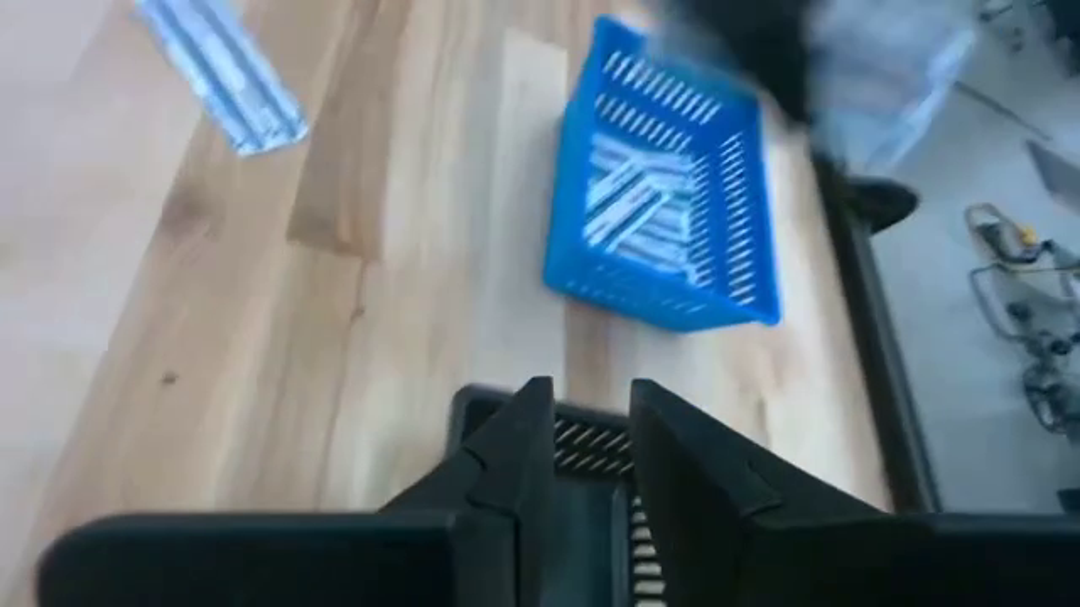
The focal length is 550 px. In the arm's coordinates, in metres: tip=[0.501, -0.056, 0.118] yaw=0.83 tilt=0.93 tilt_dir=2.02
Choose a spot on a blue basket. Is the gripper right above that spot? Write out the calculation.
Blue basket: at (665, 186)
Where the gripper would land: (420, 488)
Error right in the image: about 0.130 m
Error up in the image: about 0.184 m
Image right, in the arm's axes = (cos(yaw), sin(yaw)) = (cos(0.83), sin(0.83)) = (0.675, 0.738)
Image up, in the arm's axes = (-sin(yaw), cos(yaw)) = (-0.738, 0.675)
Move = error right * image right + error up * image up = 0.130 * (0.675, 0.738) + 0.184 * (-0.738, 0.675) = (-0.048, 0.220) m
New position = tip + move = (0.501, -0.056) + (-0.048, 0.220) = (0.453, 0.164) m
Distance to move = sqrt((-0.048)^2 + 0.220^2) = 0.225 m
Lined up (within 0.02 m)? 0.225 >= 0.02, so no
